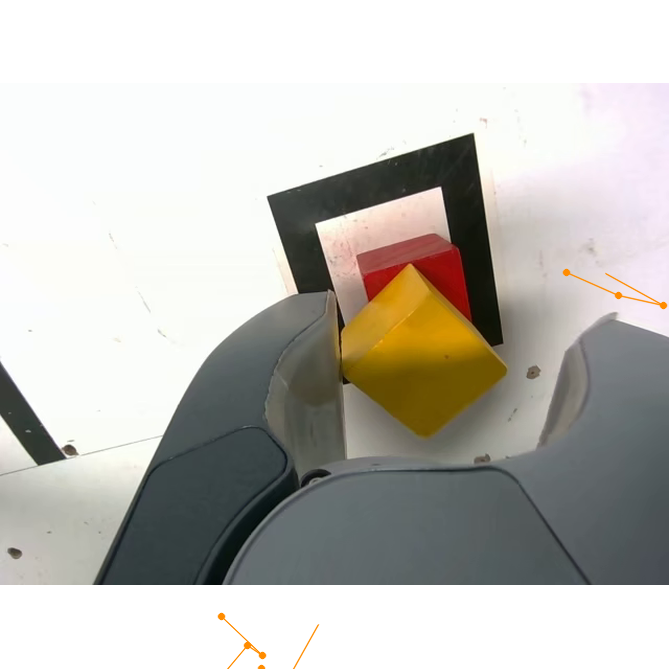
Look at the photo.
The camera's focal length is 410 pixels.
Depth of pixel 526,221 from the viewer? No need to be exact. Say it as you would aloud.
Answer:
One hundred ninety-five millimetres
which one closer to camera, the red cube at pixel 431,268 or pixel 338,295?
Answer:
The red cube at pixel 431,268
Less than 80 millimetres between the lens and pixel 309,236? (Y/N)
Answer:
N
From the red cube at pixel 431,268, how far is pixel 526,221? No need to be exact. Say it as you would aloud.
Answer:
Sixty-nine millimetres
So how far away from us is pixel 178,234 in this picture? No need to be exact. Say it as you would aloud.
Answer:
One hundred ninety-seven millimetres
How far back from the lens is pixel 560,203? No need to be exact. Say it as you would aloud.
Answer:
One hundred ninety-two millimetres
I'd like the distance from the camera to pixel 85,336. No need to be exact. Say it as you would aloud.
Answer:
Two hundred seventeen millimetres
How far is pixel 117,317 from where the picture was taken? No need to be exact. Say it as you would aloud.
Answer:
Two hundred thirteen millimetres
